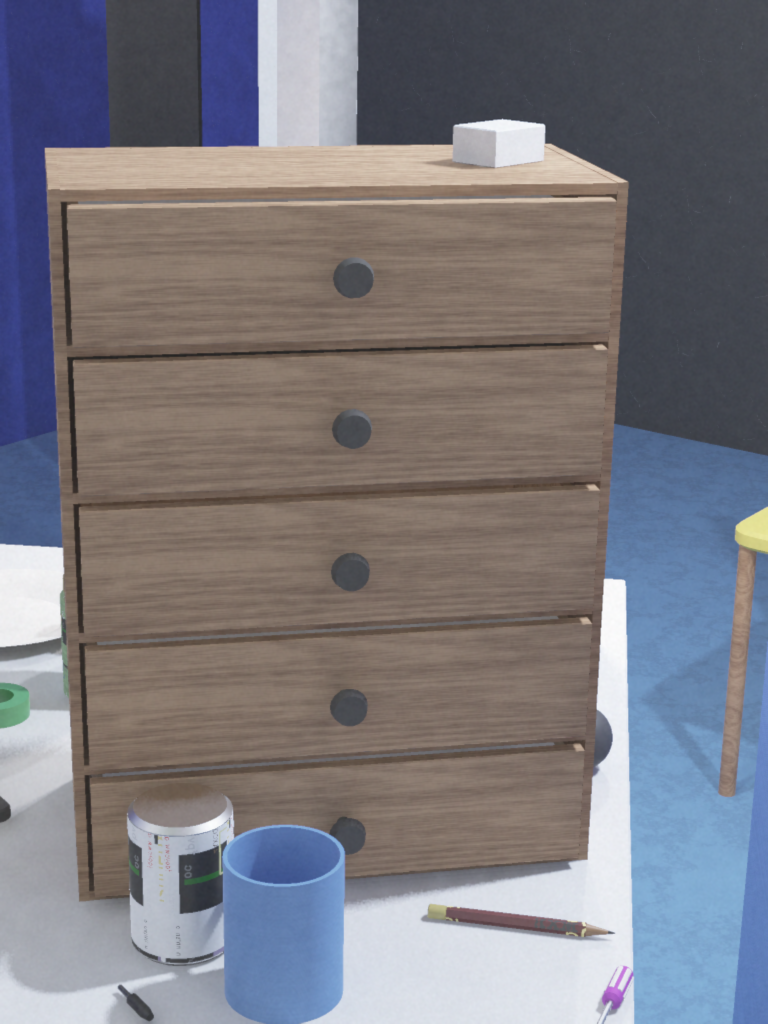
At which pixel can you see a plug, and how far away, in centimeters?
(137, 1004), 121.7 centimeters

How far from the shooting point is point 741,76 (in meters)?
4.53

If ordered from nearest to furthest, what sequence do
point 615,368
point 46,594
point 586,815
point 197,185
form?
point 197,185 < point 615,368 < point 586,815 < point 46,594

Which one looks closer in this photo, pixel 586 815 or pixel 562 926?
pixel 562 926

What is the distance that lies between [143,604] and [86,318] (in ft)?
0.69

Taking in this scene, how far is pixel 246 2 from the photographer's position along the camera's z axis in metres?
5.10

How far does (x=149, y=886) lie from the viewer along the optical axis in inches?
49.44

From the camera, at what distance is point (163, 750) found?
1.31 meters

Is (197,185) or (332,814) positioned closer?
(197,185)

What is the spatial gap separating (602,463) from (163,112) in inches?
109.52

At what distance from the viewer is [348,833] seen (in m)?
1.33

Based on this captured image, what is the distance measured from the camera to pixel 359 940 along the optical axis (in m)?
1.31

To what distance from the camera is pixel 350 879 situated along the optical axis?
1391 millimetres

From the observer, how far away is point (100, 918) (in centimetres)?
133.2

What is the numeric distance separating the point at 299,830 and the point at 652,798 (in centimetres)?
176.8

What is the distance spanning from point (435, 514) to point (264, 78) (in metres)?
2.14

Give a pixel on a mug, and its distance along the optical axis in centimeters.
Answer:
(283, 924), 118.6 centimeters

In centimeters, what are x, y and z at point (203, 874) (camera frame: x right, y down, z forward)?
(-12.5, 25.2, 125.3)

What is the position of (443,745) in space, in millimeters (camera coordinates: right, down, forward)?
(45, 175, 1356)
